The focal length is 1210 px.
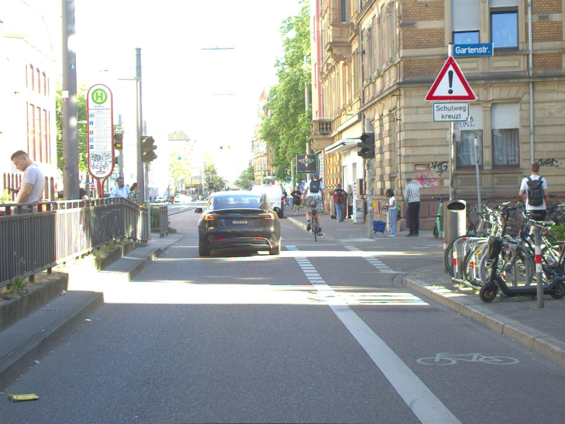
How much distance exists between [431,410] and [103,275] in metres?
11.3

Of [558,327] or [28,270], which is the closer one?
[558,327]

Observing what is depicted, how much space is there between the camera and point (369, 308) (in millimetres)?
15722

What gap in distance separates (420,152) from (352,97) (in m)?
23.7

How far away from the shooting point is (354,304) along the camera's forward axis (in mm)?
16341

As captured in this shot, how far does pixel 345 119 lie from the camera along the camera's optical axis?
6490 cm

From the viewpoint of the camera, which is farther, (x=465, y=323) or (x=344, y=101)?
(x=344, y=101)

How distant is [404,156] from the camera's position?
140ft

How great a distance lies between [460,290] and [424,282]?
2.05 meters

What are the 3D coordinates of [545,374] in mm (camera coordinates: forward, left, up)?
(9959, -2151, -1322)

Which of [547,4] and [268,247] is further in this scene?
[547,4]

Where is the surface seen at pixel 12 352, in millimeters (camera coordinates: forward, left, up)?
(10381, 2326, -1205)

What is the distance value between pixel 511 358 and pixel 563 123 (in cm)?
2786

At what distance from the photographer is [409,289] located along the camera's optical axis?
18.9m

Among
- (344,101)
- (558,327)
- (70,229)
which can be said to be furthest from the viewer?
(344,101)

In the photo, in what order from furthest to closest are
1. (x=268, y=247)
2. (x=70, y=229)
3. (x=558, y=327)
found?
(x=268, y=247) → (x=70, y=229) → (x=558, y=327)

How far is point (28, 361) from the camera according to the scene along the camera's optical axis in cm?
1010

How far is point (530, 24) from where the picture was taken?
37.9m

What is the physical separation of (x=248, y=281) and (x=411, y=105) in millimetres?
20453

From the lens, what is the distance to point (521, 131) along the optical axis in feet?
127

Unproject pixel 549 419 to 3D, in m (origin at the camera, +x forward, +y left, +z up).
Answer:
(8.12, -1.78, -1.38)

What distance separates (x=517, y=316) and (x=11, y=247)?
5.61 metres

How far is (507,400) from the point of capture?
8.86m
